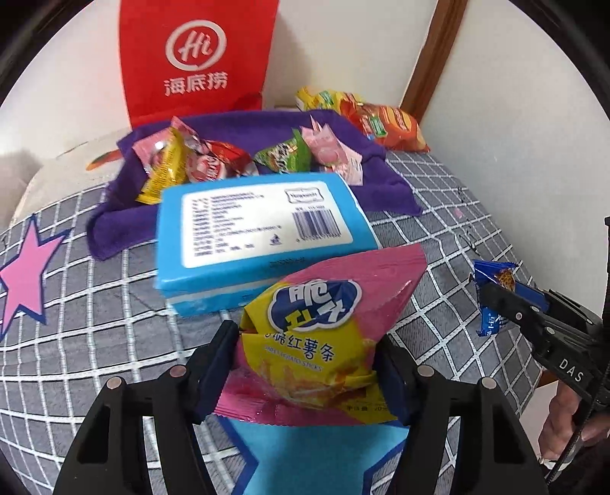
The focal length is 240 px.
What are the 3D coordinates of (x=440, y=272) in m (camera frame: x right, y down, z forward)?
(0.164, 0.009, 0.241)

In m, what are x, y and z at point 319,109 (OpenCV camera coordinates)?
(0.032, -0.274, 0.345)

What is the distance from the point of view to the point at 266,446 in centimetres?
12.3

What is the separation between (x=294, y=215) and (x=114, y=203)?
167mm

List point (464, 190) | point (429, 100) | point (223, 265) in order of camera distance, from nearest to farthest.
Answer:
point (223, 265) → point (464, 190) → point (429, 100)

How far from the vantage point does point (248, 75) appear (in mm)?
264

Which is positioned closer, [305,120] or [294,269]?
[294,269]

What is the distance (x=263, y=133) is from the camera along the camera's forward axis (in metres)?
0.32

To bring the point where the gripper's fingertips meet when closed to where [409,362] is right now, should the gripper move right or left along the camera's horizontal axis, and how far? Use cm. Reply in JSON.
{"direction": "right", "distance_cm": 4.2}

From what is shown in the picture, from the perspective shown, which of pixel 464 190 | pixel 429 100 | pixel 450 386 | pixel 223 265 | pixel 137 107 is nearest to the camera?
pixel 450 386

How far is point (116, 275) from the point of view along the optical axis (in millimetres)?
167

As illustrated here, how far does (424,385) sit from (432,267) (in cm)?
21.0

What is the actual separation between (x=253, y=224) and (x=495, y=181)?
0.61 metres

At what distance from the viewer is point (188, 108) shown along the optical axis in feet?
0.90

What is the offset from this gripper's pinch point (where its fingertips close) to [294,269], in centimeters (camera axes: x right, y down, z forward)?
(-0.4, -3.2, 2.2)

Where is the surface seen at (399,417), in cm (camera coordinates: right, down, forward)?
(3.5, 5.3, 6.4)

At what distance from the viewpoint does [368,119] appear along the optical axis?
1.129 feet

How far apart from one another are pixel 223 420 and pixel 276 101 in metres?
0.56

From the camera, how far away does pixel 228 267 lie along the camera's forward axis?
135 mm

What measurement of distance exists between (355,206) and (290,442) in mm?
184

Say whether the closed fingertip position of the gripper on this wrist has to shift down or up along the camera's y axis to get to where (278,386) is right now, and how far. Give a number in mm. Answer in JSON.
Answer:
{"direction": "down", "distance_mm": 17}

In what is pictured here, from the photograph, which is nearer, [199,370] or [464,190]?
[199,370]

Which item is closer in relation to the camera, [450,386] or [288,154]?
[450,386]

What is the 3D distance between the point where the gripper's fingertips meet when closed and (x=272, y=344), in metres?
0.04

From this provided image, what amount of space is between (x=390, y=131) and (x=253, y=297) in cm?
38.6

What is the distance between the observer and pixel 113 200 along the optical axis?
0.516ft

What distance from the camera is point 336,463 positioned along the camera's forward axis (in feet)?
0.40
